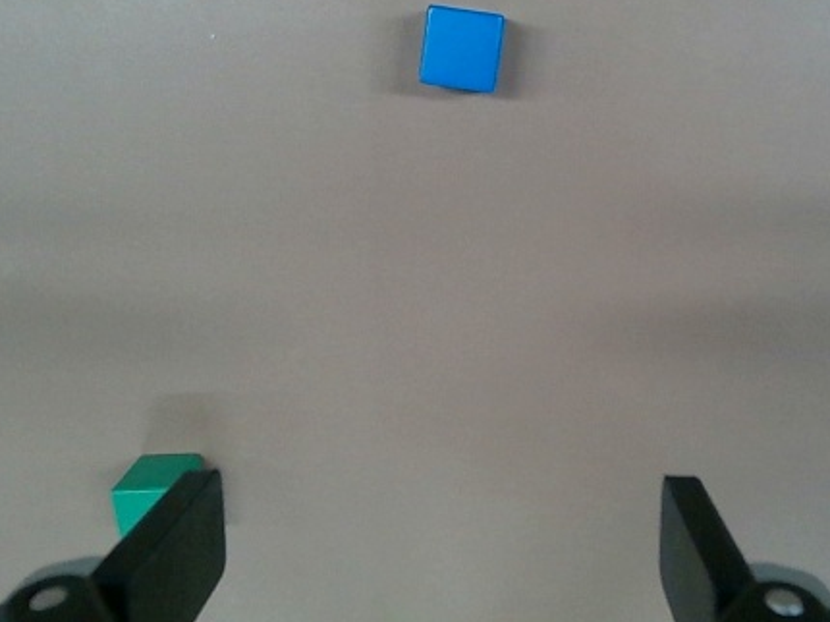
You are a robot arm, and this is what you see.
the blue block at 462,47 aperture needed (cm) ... 4.8
